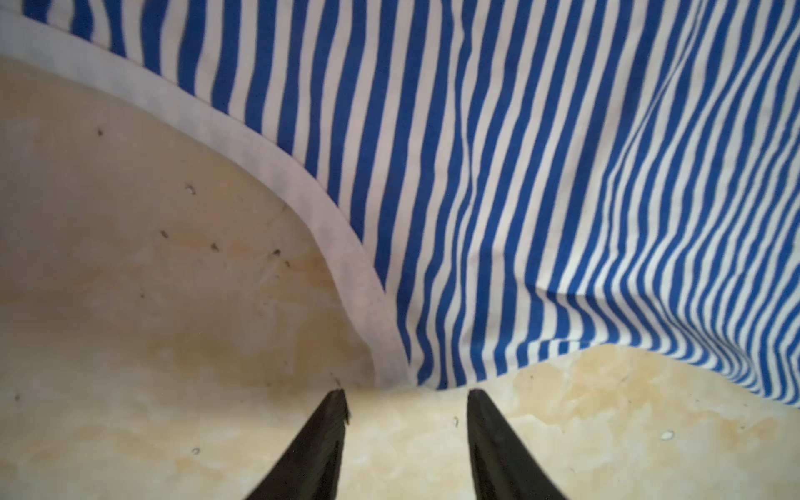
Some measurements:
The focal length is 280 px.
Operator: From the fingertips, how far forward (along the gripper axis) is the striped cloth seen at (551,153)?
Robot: 4.8 cm
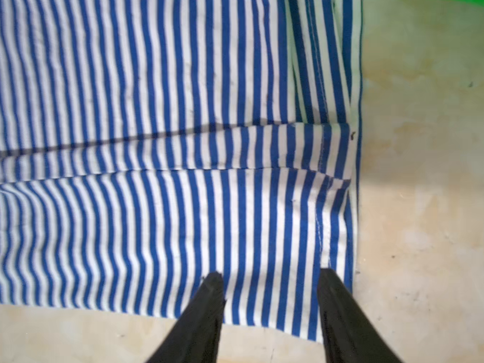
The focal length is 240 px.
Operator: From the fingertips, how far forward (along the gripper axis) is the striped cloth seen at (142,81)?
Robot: 8.6 cm
